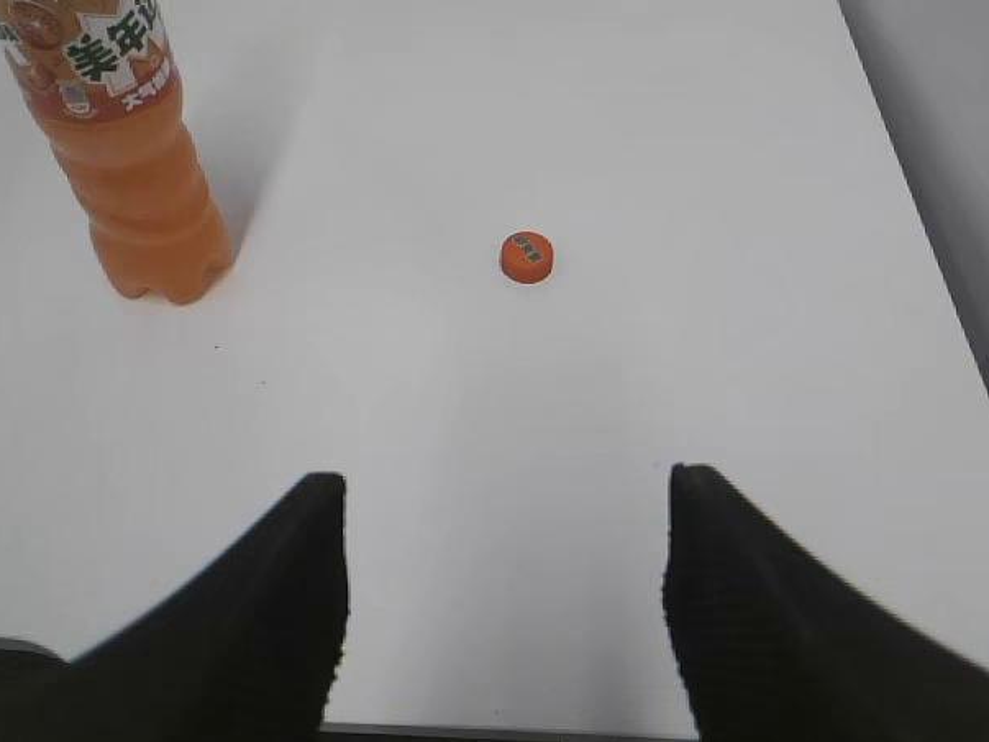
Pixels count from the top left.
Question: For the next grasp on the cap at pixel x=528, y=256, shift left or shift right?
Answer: Right.

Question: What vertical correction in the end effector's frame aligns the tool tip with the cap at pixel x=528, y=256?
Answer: Down: 0.050 m.

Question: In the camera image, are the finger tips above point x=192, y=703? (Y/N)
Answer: Y.

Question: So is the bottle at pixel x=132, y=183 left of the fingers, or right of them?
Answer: Left.

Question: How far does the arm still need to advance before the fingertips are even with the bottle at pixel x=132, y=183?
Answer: 0.233 m.

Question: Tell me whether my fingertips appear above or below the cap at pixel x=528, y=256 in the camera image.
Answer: Below.

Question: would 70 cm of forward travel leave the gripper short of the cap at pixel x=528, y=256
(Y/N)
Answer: N.

